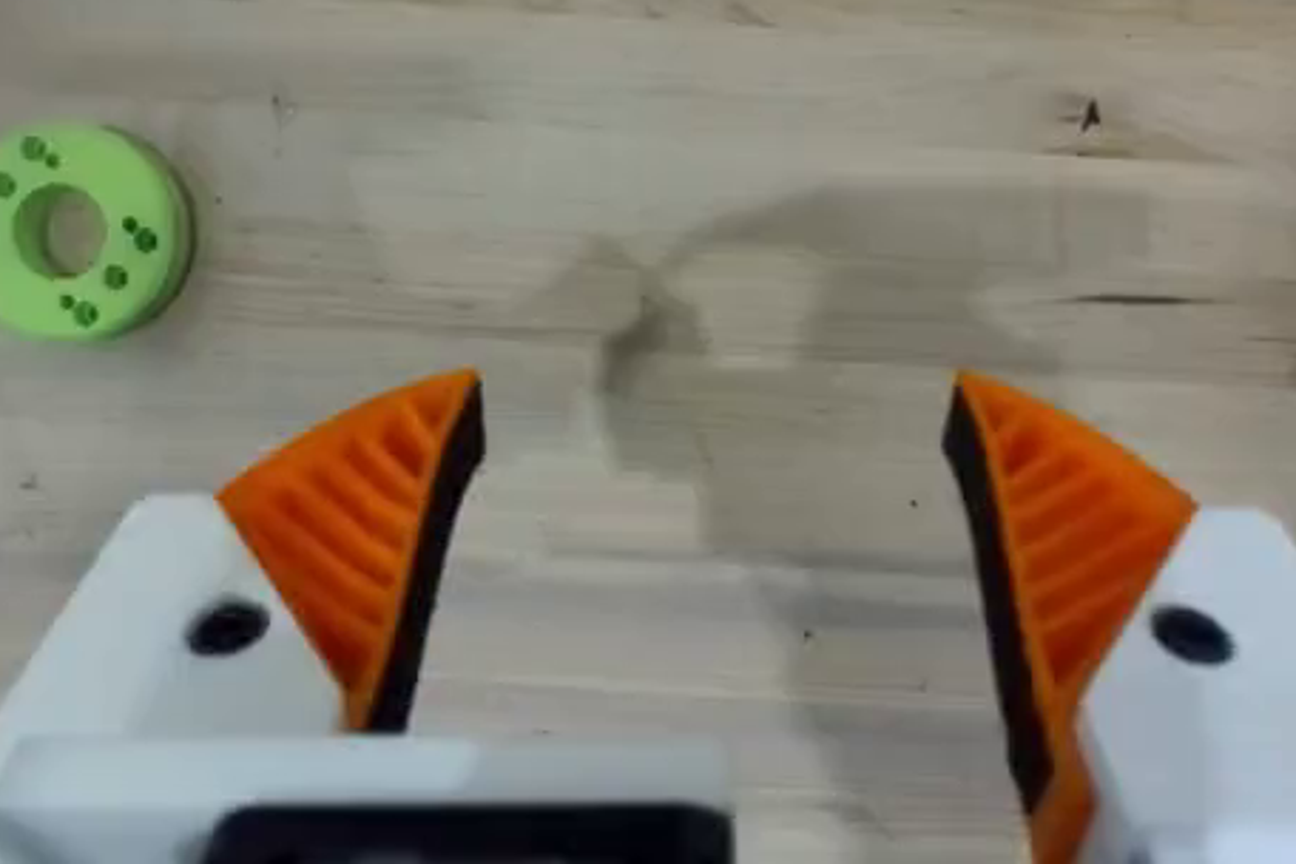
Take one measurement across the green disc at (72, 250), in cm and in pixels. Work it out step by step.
Physical span ≈ 8.6 cm
Opposite edges: (72, 126), (72, 339)
Apparent span = 339 − 126 = 213 px
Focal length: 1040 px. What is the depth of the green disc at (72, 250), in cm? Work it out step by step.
Depth = focal length × physical span ÷ apparent span = 1040 × 8.6 ÷ 213 = 42.0 cm
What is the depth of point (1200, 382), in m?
0.433
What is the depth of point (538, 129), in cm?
43.2
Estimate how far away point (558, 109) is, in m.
0.431
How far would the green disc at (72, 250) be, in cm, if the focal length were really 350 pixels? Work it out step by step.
Depth = focal length × physical span ÷ apparent span = 350 × 8.6 ÷ 213 = 14.1 cm
